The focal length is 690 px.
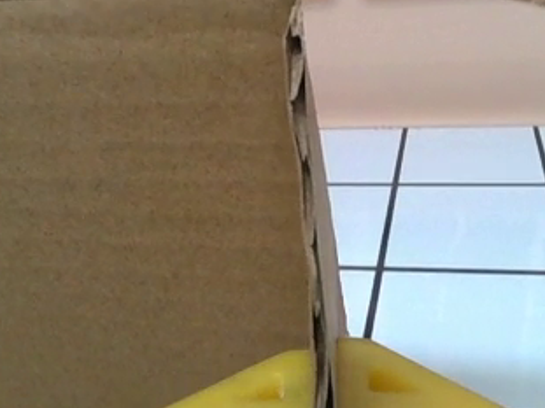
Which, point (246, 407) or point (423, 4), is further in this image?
point (423, 4)

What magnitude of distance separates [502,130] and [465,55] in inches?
2.88

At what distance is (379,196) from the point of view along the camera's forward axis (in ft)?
1.476

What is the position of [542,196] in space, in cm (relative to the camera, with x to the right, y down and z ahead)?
(16.8, -0.4, 42.3)

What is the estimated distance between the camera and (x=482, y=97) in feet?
1.826

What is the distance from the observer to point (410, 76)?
564 mm

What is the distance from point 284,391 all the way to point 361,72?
51.4cm

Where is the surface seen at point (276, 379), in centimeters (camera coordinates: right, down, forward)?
(0.1, 2.1, 8.5)

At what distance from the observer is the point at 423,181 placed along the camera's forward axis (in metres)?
0.462

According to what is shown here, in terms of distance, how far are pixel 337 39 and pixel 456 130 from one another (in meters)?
0.126

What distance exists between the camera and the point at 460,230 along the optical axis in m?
0.403

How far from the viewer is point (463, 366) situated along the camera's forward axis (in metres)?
0.306

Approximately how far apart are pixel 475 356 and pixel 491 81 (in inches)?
11.99

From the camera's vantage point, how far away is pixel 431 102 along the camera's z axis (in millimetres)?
569

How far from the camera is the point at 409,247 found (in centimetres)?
39.4

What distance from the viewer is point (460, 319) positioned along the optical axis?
0.334 m

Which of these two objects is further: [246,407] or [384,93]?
[384,93]

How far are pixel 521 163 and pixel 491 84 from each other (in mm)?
109

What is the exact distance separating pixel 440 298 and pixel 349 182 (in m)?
0.141

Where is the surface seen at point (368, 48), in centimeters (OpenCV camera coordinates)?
(8.0, -12.9, 56.2)
